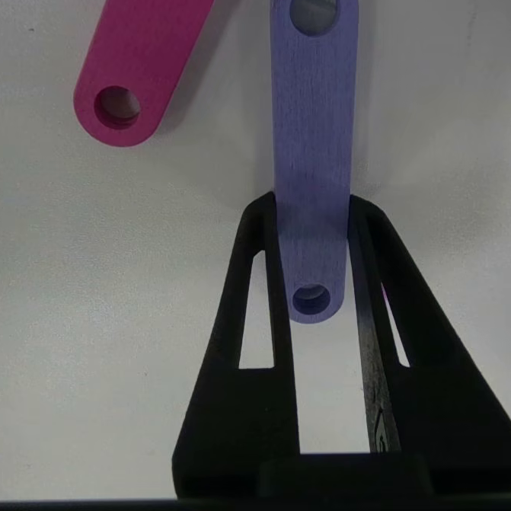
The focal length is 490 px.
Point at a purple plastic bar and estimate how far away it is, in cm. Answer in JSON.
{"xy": [315, 59], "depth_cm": 9.7}
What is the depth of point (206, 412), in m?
0.072
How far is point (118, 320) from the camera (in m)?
0.136
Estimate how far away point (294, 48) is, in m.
0.096
